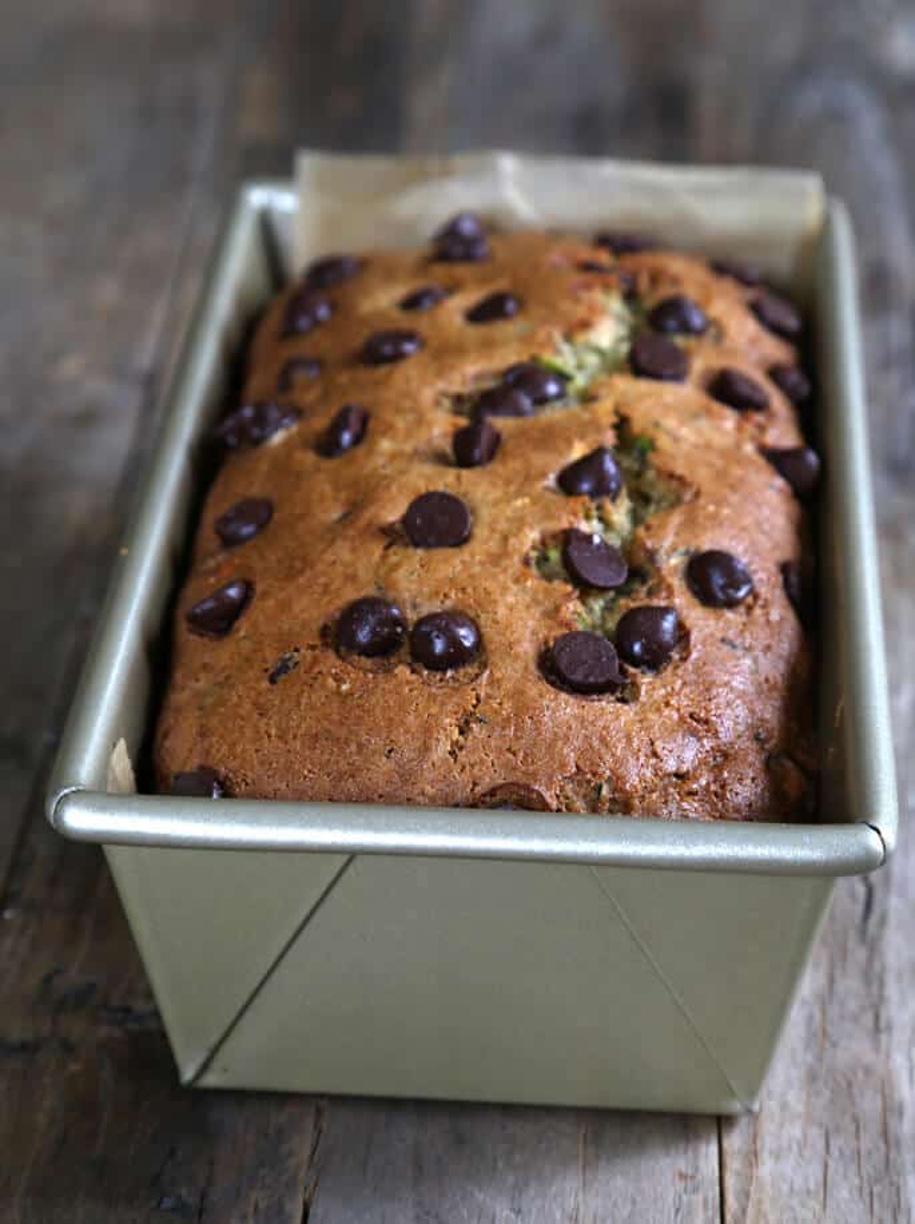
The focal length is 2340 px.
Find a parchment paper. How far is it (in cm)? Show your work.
Location: (563, 202)
Opposite edges: (298, 190), (823, 214)
Span in pixels = sqrt((823 - 298)**2 + (214 - 190)**2) = 526 px
Real span ~ 11.0 cm
Depth = focal length * real span / span in pixels = 2340 * 11.0 / 526 = 48.9 cm
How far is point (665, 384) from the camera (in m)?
0.434
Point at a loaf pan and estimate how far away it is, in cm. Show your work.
Location: (474, 886)
Opposite edges: (54, 793), (875, 866)
Span in pixels = sqrt((875 - 54)**2 + (866 - 793)**2) = 824 px
Real span ~ 13.2 cm
Depth = focal length * real span / span in pixels = 2340 * 13.2 / 824 = 37.5 cm
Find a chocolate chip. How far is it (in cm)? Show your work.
Location: (254, 424)
Opposite edges: (213, 437), (298, 410)
Span in pixels = sqrt((298 - 213)**2 + (437 - 410)**2) = 89 px
Real span ~ 1.7 cm
Depth = focal length * real span / span in pixels = 2340 * 1.7 / 89 = 44.7 cm
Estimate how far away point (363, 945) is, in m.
0.370
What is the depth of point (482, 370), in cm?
43.5
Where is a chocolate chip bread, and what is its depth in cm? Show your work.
Location: (509, 540)
Opposite edges: (178, 652), (803, 438)
Span in pixels = sqrt((803 - 178)**2 + (652 - 438)**2) = 661 px
Real span ~ 11.5 cm
Depth = focal length * real span / span in pixels = 2340 * 11.5 / 661 = 40.7 cm
